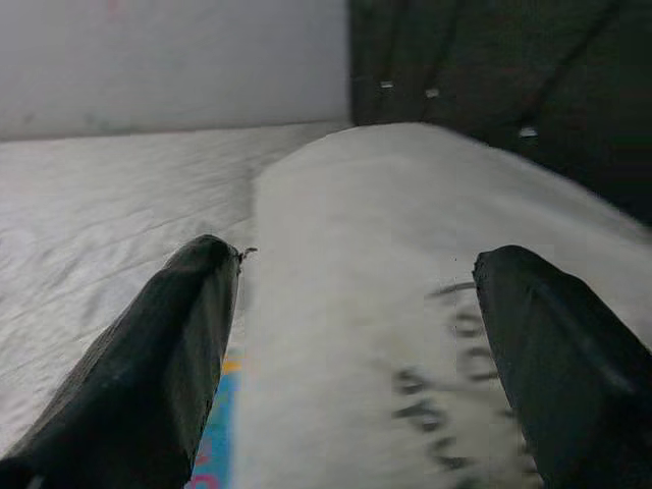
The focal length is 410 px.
Input: Where along the depth axis is the spot at [76, 202], counting from the camera?
Output: ~32.4 inches
Input: The spot at [412, 347] is how far from the camera?
Output: ~9.0 inches
Input: Now find how far the spot at [54, 185] is from the spot at [416, 307].
Output: ~37.4 inches
Input: closer to camera: the spot at [54, 185] or the spot at [131, 323]?
Output: the spot at [131, 323]
Input: Can you estimate how far the spot at [76, 202] is from the spot at [331, 174]?
Output: ~25.2 inches
Input: Camera-to-spot at [331, 174] range?
Output: ~16.8 inches
